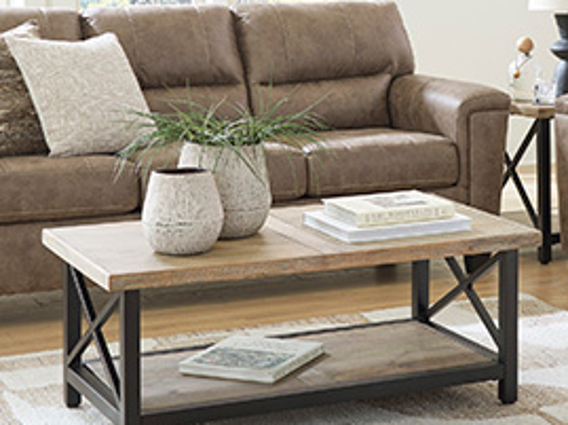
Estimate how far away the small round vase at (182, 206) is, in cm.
339.5
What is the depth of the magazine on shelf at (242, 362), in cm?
363.7
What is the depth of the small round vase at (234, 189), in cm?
359.2
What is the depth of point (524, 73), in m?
5.770
